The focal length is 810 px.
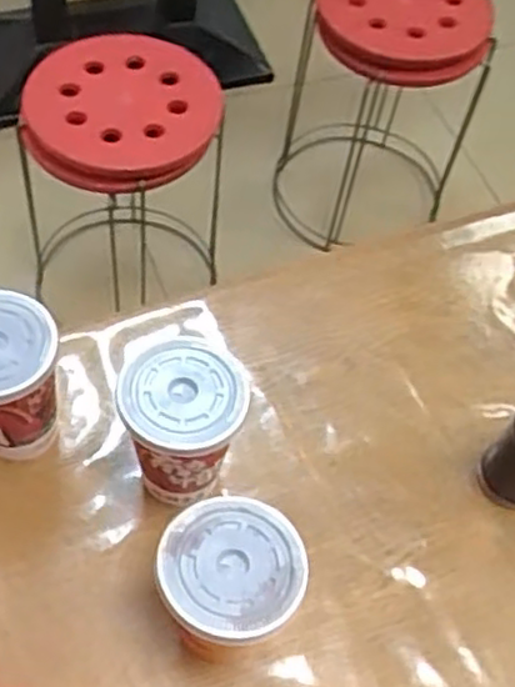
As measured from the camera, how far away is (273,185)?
6.190 feet

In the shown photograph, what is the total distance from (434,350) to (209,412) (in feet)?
0.90

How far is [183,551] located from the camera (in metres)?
0.47

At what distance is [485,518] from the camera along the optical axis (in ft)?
2.10

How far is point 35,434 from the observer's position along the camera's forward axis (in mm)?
595

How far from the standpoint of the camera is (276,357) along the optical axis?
713 millimetres

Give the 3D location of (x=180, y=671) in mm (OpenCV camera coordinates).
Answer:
(-54, 230, 547)

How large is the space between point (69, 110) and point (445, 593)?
0.96 m

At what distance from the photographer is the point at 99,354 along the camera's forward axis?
0.69 m

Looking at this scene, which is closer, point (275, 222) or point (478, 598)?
point (478, 598)

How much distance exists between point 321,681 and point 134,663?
13.3cm

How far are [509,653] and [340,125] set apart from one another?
59.77 inches

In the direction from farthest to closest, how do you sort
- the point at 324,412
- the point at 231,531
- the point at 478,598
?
1. the point at 324,412
2. the point at 478,598
3. the point at 231,531

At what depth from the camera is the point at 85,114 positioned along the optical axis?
126.3 cm

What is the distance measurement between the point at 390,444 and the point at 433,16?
3.534 ft

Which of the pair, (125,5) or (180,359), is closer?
(180,359)

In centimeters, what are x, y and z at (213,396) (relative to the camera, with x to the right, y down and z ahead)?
(-3.0, 3.6, 53.8)

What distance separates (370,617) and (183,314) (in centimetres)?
31.0

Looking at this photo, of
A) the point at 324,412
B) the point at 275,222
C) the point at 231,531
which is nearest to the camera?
the point at 231,531

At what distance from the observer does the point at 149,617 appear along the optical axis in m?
0.56

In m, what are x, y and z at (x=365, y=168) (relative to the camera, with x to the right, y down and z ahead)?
(0.244, -0.401, 1.958)

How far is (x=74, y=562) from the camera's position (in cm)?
58.6
